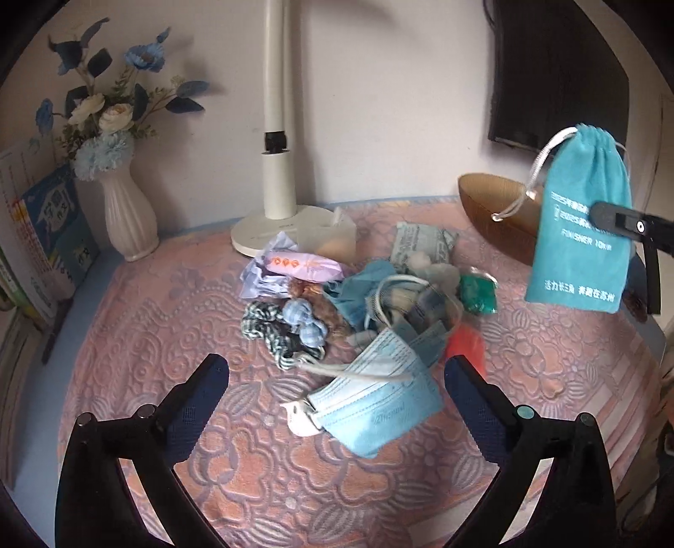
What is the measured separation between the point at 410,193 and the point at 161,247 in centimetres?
48.0

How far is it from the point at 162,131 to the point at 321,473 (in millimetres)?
480

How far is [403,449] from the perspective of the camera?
0.15 meters

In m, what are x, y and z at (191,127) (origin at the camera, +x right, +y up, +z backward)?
(-0.225, 0.243, -0.311)

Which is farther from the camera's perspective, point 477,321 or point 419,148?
point 419,148

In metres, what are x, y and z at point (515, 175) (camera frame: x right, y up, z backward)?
(0.482, 0.283, -0.521)

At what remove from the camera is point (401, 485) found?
131 millimetres

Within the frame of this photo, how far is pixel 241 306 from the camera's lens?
256mm

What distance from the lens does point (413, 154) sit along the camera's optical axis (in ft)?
1.45

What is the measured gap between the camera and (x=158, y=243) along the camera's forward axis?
1.234 ft

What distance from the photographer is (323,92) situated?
0.34 metres

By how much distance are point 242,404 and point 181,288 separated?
0.17 meters

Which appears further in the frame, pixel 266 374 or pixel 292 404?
pixel 266 374

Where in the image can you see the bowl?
(493, 210)

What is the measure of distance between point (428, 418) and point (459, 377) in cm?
10.4

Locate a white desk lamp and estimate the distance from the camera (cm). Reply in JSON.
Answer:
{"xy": [277, 126], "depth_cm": 30.6}

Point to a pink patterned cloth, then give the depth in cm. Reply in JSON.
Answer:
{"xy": [169, 337], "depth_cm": 22.0}

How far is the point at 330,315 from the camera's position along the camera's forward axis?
21.1cm

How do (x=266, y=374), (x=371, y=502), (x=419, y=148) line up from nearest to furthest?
1. (x=371, y=502)
2. (x=266, y=374)
3. (x=419, y=148)

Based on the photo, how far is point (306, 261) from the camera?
217 mm

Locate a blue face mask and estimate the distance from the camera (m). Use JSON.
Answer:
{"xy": [370, 401], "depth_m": 0.143}
